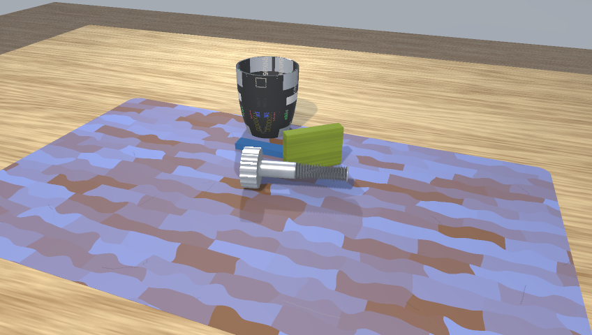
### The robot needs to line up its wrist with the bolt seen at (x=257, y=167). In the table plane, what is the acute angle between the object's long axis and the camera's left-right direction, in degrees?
Roughly 6 degrees

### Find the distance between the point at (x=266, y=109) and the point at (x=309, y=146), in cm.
Roughly 9.6 centimeters

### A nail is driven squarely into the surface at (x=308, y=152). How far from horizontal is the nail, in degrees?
Roughly 0 degrees

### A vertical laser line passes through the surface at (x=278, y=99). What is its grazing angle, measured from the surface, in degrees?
Roughly 4 degrees

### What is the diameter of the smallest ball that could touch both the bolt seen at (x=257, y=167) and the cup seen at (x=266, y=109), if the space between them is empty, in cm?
Roughly 9.0 centimeters

